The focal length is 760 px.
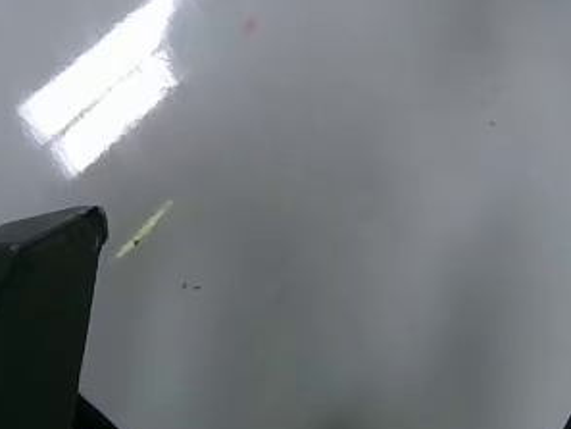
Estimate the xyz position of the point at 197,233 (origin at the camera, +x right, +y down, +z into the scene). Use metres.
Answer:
(-0.017, 0.004, 0.152)

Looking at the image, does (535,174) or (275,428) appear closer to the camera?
(275,428)

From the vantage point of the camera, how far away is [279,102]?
0.164 m

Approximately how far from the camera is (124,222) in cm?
14.7

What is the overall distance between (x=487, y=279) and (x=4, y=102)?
11.0 centimetres

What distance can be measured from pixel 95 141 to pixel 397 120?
68 millimetres

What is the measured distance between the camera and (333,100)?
0.554 ft

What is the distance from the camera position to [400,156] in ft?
0.566

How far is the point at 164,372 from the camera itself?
0.474 ft

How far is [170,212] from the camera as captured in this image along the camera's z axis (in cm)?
15.0

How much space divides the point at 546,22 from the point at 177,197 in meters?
0.112

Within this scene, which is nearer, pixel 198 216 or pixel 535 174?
pixel 198 216

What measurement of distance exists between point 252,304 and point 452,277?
1.87 inches

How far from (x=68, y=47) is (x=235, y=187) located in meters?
0.043

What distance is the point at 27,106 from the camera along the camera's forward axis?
14.4 centimetres

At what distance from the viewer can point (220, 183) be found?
15.5 centimetres

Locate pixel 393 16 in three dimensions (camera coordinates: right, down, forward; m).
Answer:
(0.026, -0.048, 0.179)

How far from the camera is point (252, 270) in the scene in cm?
15.5

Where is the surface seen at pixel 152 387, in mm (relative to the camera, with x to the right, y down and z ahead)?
(-25, 32, 143)

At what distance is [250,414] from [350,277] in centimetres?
3.5
